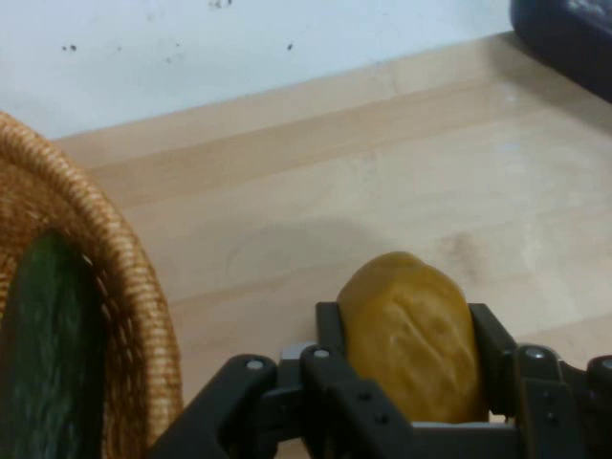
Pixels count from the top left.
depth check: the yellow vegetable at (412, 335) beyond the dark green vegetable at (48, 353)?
No.
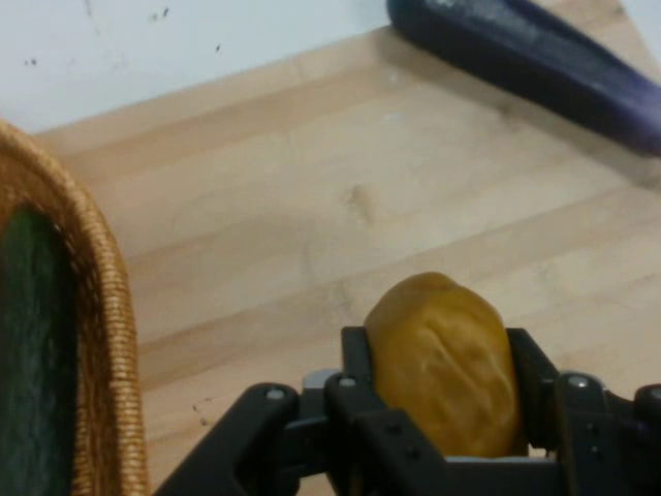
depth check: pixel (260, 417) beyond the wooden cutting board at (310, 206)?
No.
